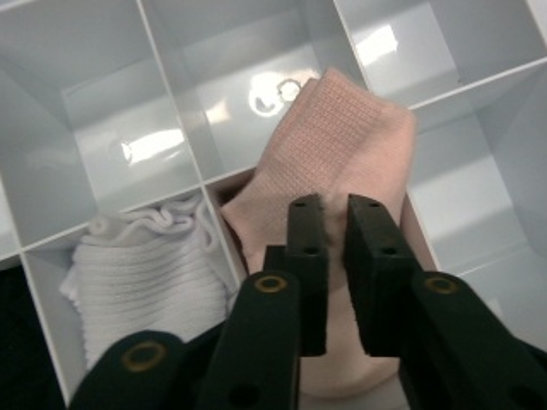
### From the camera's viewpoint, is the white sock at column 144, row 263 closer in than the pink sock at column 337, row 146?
No.

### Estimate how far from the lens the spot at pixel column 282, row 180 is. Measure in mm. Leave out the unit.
97

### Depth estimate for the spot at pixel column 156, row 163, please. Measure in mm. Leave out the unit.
177

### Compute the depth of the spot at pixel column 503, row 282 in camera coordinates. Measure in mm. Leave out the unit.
159

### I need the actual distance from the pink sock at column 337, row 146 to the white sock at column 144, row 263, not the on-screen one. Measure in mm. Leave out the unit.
74

